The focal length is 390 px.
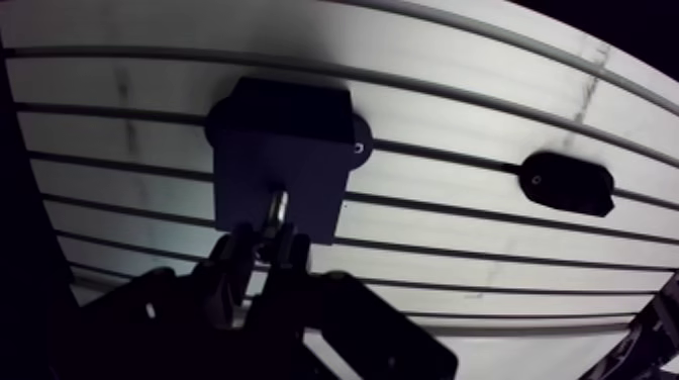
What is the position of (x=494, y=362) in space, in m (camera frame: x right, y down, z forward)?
(0.222, 0.226, 0.475)

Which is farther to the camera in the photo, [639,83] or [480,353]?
[480,353]

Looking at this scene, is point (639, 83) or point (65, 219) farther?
point (65, 219)

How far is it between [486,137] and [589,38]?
0.371 ft

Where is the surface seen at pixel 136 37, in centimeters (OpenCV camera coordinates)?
(-13.5, -11.0, 22.1)

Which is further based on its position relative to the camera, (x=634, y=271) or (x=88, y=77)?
(x=634, y=271)

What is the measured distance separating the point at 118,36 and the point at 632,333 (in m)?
0.754

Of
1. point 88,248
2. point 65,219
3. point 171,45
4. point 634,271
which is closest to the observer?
point 171,45

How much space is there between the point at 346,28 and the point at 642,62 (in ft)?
0.780

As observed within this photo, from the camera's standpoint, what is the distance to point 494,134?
0.271m

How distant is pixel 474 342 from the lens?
436 millimetres

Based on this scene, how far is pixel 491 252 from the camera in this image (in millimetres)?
349

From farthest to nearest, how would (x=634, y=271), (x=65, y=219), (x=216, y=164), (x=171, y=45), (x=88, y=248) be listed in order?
(x=634, y=271)
(x=88, y=248)
(x=65, y=219)
(x=171, y=45)
(x=216, y=164)

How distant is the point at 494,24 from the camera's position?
218 mm

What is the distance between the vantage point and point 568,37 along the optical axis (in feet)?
0.716

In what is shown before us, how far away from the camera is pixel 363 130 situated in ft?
0.858

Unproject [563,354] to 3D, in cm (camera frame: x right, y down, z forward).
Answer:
(34.4, 23.2, 47.7)

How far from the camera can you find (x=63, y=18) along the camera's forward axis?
205 mm

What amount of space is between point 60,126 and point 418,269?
1.151 ft

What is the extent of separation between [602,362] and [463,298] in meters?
0.393

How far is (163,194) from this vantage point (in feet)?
1.005

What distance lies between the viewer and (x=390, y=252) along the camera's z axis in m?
0.347

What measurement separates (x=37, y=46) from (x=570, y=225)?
1.655 feet
